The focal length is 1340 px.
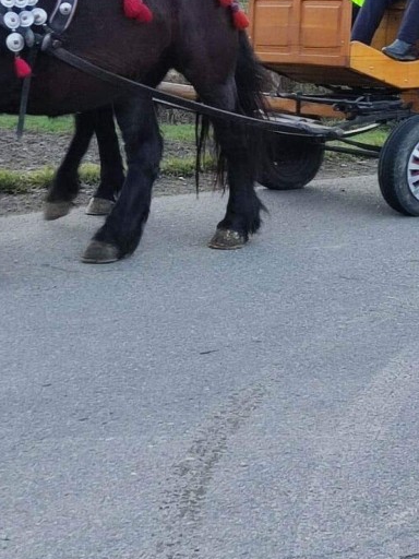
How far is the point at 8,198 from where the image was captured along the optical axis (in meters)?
7.72

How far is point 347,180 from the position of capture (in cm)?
862

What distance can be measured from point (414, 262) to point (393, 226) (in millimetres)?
853

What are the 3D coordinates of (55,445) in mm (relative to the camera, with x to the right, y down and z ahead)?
(-438, 471, 3906)

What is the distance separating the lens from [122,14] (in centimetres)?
609

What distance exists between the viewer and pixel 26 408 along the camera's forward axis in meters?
4.20

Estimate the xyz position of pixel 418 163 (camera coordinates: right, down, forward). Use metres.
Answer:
(1.13, -0.62, 7.17)

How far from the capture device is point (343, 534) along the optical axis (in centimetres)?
332

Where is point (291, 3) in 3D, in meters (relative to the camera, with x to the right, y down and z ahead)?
(0.45, -1.50, 7.23)

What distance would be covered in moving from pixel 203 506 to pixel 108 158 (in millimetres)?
3847

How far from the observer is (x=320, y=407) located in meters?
4.23

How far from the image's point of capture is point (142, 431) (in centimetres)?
403

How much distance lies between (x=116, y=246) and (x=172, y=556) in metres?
3.03

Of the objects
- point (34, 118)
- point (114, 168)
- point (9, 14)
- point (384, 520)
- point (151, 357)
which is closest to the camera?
point (384, 520)

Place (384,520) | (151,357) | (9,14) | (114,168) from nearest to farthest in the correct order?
(384,520) < (151,357) < (9,14) < (114,168)

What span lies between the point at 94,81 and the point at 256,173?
3.68 ft

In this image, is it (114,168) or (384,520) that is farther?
(114,168)

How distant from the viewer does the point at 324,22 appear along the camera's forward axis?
23.1 feet

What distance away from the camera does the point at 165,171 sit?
8612 millimetres

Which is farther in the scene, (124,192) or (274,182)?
(274,182)

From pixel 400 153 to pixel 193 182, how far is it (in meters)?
1.78

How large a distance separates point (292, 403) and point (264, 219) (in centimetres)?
300

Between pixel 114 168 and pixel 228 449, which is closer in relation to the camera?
pixel 228 449
